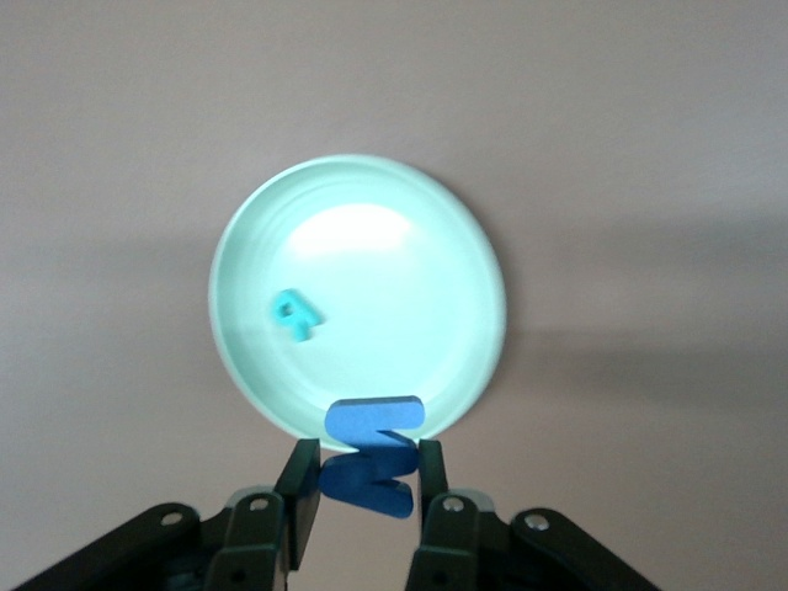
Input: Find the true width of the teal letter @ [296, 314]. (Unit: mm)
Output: 25
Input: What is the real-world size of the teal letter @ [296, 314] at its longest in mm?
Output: 36
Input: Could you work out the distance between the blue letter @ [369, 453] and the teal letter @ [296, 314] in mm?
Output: 207
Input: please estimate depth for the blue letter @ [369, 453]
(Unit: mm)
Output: 148
